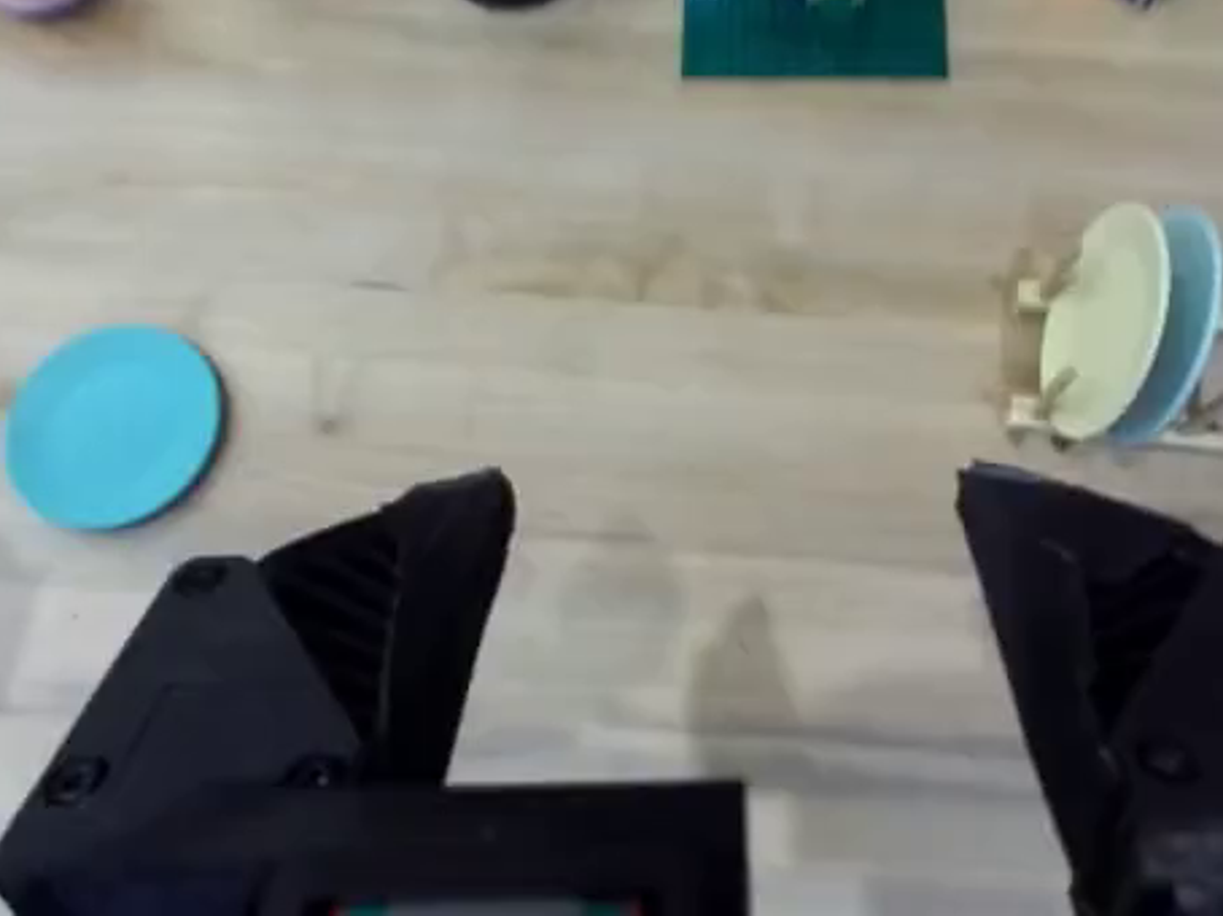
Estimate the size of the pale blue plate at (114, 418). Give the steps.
Real size ≈ 11.5 cm
Edges: (34, 508), (194, 348)
Size in the image = √((194 − 34)² + (508 − 348)²) = 226 px
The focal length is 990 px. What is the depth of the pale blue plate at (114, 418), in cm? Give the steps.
Depth = focal length × real size ÷ size in the image = 990 × 11.5 ÷ 226 = 50.4 cm
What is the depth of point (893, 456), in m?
0.52
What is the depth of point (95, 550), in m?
0.52
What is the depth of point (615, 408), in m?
0.53
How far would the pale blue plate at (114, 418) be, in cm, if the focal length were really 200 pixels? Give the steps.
Depth = focal length × real size ÷ size in the image = 200 × 11.5 ÷ 226 = 10.2 cm
